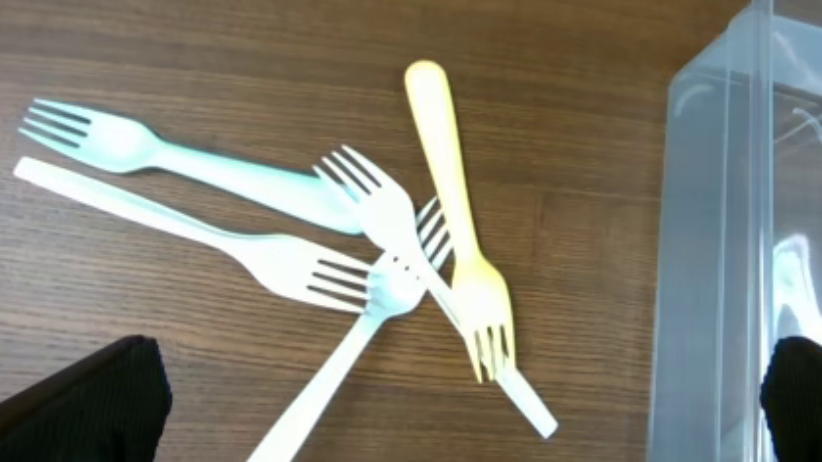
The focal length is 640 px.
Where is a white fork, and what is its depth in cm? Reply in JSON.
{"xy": [294, 265], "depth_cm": 28.8}
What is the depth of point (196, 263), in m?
0.284
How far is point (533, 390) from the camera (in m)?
0.297
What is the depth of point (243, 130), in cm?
30.7
